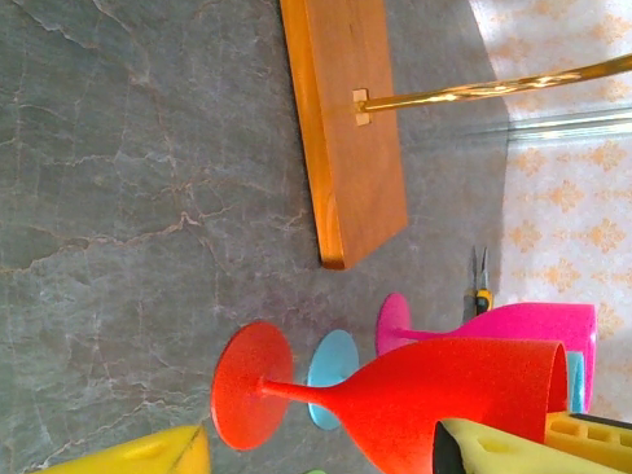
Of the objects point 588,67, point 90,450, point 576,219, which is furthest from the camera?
point 576,219

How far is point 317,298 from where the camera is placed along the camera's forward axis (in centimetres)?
36.2

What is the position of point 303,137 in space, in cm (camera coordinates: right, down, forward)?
(-0.8, -6.5, 33.9)

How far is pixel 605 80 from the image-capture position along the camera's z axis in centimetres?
79.9

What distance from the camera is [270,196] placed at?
1.030 ft

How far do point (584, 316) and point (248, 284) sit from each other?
25.7 cm

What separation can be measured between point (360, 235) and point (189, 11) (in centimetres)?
18.6

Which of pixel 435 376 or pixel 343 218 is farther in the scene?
pixel 343 218

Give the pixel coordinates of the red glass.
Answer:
(428,394)

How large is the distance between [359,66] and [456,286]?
1.195ft

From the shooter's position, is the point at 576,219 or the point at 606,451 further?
the point at 576,219

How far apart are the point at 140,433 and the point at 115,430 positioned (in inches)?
0.55

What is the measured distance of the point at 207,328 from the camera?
10.54 inches

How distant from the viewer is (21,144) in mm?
187

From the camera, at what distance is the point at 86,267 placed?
8.20 inches

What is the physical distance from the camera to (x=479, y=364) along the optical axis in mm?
211

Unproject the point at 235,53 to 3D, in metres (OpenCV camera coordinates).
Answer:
(-0.045, -0.102, 0.288)

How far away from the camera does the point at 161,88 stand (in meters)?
0.243
